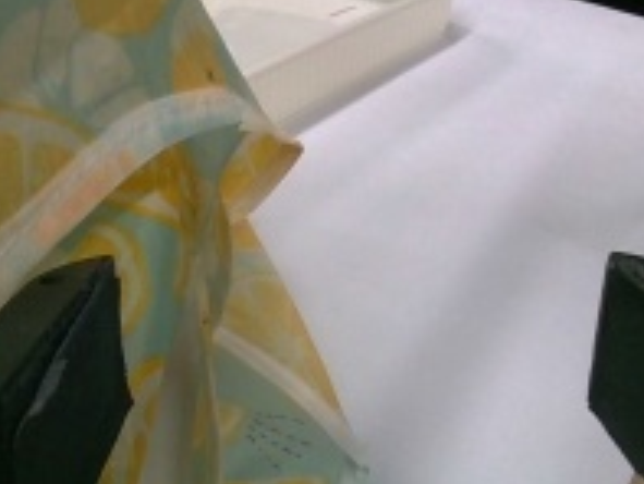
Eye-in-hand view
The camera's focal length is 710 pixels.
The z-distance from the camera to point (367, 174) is 13.8 inches.
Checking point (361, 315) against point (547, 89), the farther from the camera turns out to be point (547, 89).
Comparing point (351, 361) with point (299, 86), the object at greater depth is point (299, 86).
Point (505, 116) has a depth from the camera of 16.5 inches.
